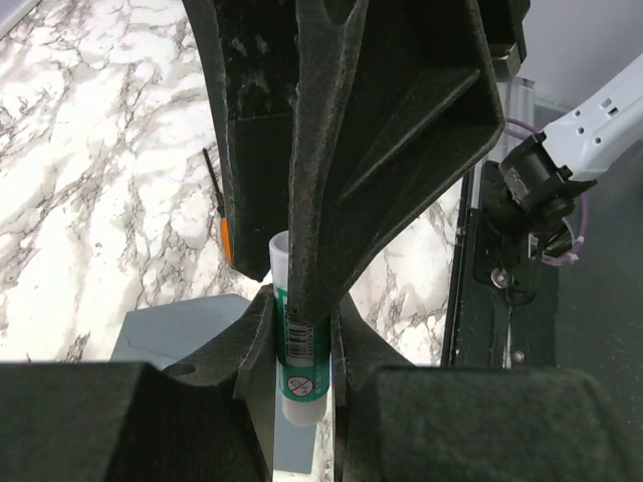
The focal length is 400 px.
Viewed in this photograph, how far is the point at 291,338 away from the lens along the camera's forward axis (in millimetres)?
101

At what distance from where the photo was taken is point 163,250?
0.46 m

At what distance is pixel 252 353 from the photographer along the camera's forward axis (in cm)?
8.4

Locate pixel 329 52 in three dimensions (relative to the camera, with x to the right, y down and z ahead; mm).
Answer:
(1, -39, 79)

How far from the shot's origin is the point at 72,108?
537mm

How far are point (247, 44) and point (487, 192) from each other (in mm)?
520

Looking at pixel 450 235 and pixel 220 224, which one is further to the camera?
pixel 450 235

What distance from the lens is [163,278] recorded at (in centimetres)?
44.9

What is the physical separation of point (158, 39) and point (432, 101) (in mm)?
661

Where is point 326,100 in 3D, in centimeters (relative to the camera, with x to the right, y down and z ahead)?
(0.0, -3.1, 8.3)

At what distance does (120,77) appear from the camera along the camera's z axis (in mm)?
572

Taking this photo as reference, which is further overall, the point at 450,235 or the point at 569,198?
the point at 450,235

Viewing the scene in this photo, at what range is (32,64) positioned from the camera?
562mm

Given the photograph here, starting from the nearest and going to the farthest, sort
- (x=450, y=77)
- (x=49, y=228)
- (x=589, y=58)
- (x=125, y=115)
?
1. (x=450, y=77)
2. (x=49, y=228)
3. (x=125, y=115)
4. (x=589, y=58)

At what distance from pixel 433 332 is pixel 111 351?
35.6cm

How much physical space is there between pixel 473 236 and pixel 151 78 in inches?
20.38

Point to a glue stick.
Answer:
(301,368)

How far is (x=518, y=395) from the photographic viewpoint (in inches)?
1.24
